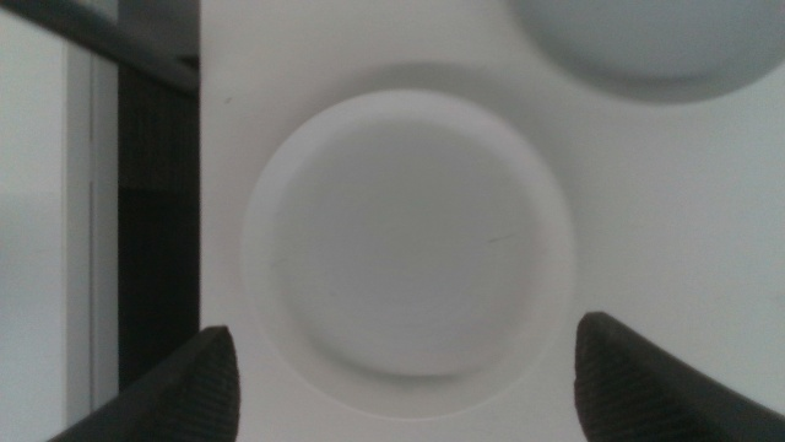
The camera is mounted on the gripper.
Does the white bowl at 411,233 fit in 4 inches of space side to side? no
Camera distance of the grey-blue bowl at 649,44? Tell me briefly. Along the camera's viewing axis, the grey-blue bowl at 649,44 is 12.7 inches out.
